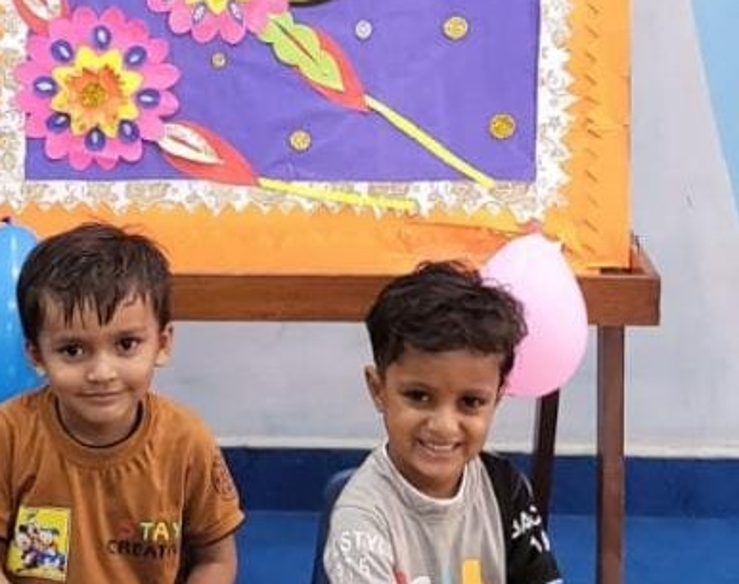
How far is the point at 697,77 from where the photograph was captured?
11.8ft

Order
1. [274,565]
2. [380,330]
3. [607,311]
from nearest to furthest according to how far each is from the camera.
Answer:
[380,330], [607,311], [274,565]

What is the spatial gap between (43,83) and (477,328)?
2.73 feet

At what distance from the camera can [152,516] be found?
2.11 meters

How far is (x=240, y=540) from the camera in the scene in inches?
143

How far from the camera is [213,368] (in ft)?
12.2

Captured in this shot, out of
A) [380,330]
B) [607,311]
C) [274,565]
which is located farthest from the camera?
[274,565]

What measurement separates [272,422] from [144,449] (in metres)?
1.63

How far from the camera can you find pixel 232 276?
2341 millimetres

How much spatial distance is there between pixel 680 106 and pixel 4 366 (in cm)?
182

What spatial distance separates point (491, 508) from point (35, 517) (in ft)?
1.83

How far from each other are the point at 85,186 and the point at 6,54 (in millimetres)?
214

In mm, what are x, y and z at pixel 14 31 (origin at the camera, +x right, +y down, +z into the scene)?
(-497, -365, 2391)

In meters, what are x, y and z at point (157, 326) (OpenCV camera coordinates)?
(-0.26, 0.04, 2.07)

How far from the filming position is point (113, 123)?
2407 mm

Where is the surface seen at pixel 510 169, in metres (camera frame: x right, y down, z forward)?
(0.20, -0.17, 2.42)

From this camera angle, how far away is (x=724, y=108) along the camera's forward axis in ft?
11.8

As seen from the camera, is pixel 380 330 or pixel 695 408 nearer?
pixel 380 330

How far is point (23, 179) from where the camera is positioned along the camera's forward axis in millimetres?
2390

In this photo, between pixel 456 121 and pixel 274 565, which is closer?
pixel 456 121

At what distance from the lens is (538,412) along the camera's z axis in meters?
2.75

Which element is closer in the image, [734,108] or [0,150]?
[0,150]

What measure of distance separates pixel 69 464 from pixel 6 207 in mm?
461
